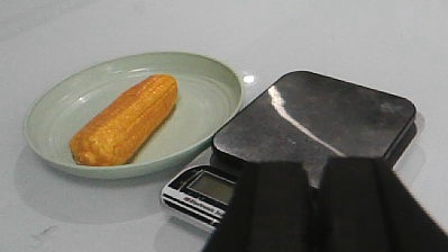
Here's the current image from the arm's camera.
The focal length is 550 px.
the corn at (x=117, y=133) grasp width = 4.4 cm
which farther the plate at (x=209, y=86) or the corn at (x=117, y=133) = The plate
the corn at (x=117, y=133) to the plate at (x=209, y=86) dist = 13.4 cm
